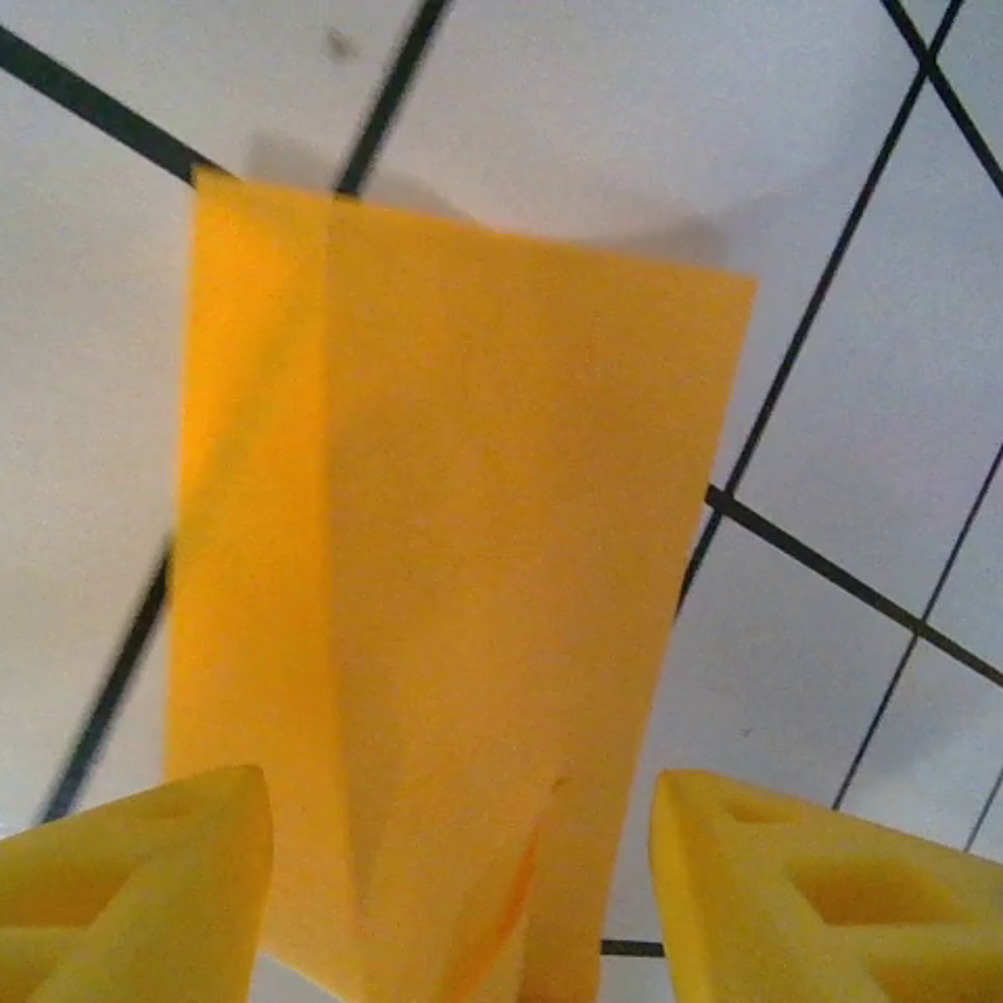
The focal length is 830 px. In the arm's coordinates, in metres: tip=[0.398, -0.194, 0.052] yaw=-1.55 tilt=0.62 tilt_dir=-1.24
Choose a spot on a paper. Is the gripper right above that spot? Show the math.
Paper: pixel (450, 565)
Spot straight below the gripper: (318, 679)
Offset right in the picture ~ 0.023 m
Offset up in the picture ~ 0.014 m
Picture right, in the arm's axes = (cos(yaw), sin(yaw)) = (cos(-1.55), sin(-1.55)) = (0.021, -1.000)
Picture up, in the arm's axes = (-sin(yaw), cos(yaw)) = (1.000, 0.021)
Move = offset right * picture right + offset up * picture up = 0.023 * (0.021, -1.000) + 0.014 * (1.000, 0.021) = (0.014, -0.023) m
New position = tip + move = (0.398, -0.194) + (0.014, -0.023) = (0.412, -0.217) m
Length of the move = sqrt(0.014**2 + (-0.023)**2) = 0.027 m
Lined up (within 0.02 m)? 0.027 >= 0.02, so no
